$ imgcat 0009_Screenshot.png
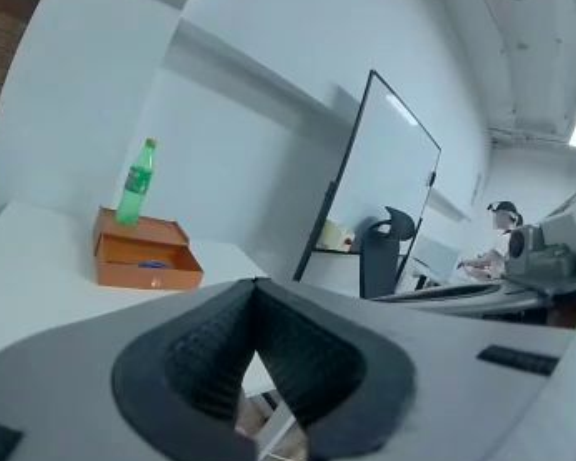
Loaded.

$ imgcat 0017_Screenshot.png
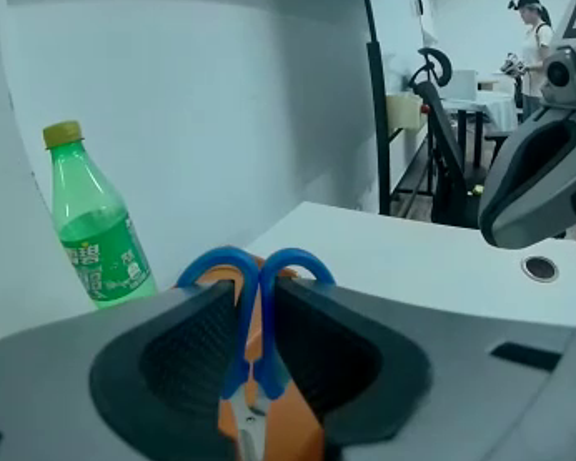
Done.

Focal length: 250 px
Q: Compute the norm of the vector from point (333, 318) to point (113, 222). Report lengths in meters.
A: ~0.17 metres
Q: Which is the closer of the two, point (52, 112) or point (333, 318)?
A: point (333, 318)
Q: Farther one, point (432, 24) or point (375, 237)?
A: point (432, 24)
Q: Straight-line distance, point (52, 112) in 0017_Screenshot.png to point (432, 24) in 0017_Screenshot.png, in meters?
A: ~4.56 metres
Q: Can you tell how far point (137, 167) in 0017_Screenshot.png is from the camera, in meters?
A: ~0.46 metres
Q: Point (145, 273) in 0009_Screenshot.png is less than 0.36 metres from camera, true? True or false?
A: false
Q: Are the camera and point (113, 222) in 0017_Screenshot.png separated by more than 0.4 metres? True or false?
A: false
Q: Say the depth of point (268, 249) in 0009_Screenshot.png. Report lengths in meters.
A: ~1.43 metres
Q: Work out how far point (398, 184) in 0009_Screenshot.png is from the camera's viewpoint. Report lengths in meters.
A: ~1.50 metres
